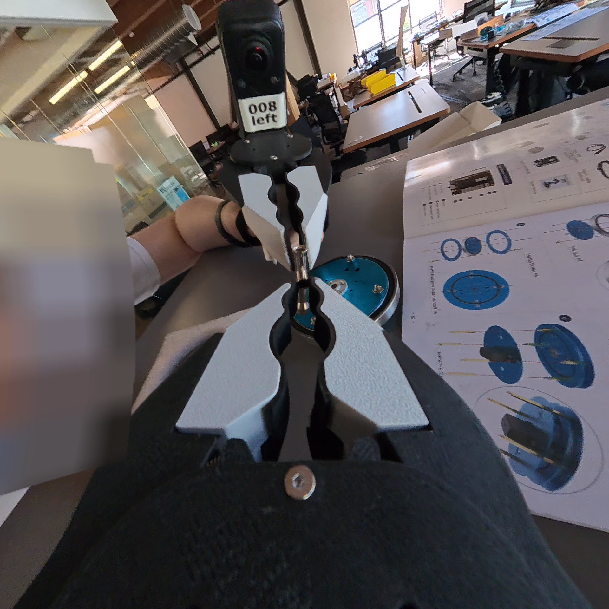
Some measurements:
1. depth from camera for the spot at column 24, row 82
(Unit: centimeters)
Roughly 271.7 centimeters from the viewpoint.
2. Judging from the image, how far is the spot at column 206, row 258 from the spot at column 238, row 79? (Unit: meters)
0.282 meters
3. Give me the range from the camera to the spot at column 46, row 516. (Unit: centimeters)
About 19.5 centimeters from the camera.
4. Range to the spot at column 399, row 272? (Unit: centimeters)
Estimated at 23.0 centimeters.
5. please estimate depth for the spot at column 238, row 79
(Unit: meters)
Roughly 0.193 meters.
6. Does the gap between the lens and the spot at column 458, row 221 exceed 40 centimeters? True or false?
False.
